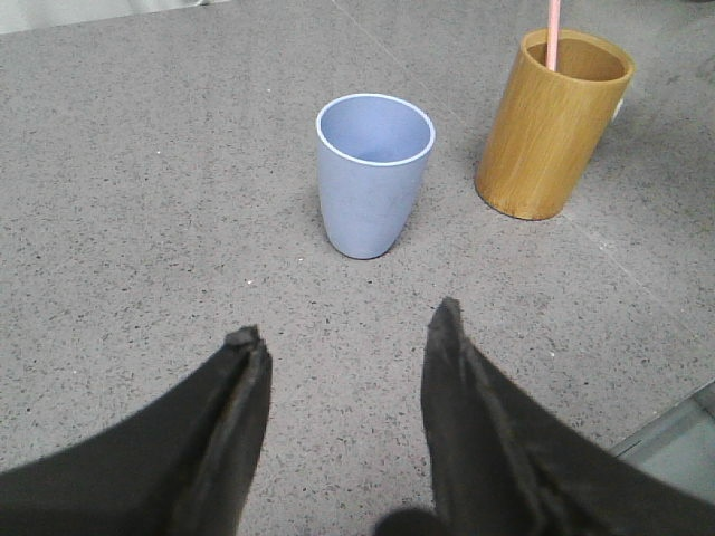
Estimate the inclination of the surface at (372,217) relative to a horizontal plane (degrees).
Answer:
82
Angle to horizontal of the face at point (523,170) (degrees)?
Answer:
90
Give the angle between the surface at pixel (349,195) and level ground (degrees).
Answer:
83
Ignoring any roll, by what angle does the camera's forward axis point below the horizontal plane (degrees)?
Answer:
50
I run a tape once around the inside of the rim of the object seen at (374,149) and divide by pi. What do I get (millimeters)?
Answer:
73
